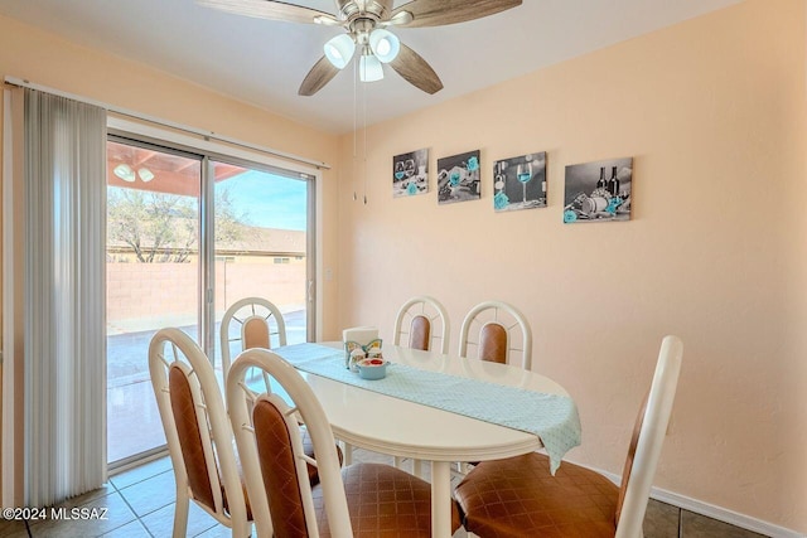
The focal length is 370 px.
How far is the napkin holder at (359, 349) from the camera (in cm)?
158.8
